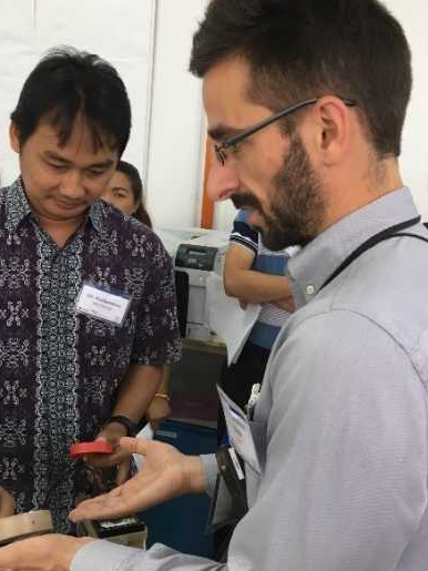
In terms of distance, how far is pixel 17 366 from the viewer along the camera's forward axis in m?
1.14

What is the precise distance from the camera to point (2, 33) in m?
3.09

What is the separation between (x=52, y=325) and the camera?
116 cm

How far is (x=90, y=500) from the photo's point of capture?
981 mm

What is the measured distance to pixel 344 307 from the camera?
0.55 metres

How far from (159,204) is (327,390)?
265cm

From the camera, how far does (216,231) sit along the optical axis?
2922 mm

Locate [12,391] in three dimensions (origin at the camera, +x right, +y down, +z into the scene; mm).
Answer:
(-384, 204, 1149)

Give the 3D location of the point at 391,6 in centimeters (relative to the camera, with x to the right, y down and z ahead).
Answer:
(78, -123, 265)

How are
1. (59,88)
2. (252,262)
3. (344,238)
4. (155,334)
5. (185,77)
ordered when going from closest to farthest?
(344,238) → (59,88) → (155,334) → (252,262) → (185,77)

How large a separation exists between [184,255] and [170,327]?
3.62 feet

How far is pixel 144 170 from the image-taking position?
3.07m

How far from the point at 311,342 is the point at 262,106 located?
0.27m

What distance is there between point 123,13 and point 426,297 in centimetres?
277

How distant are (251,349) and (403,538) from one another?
63.1 inches

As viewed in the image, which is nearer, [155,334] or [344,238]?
[344,238]

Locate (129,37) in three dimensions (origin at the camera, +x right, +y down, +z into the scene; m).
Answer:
(-0.41, -1.20, 2.95)

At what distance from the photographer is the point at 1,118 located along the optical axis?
320cm

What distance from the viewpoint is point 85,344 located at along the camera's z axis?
3.94ft

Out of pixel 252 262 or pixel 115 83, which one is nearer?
pixel 115 83

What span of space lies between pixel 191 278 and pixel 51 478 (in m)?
1.29

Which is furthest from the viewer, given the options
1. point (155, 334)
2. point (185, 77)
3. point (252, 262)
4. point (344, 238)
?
point (185, 77)
